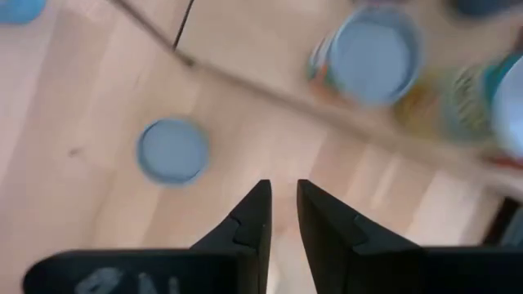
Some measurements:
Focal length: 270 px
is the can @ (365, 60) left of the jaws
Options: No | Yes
No
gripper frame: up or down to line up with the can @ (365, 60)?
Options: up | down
up
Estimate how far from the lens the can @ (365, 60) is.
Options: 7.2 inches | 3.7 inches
7.2 inches
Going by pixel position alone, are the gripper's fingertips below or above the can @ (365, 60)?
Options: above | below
below
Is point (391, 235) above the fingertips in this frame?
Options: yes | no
no
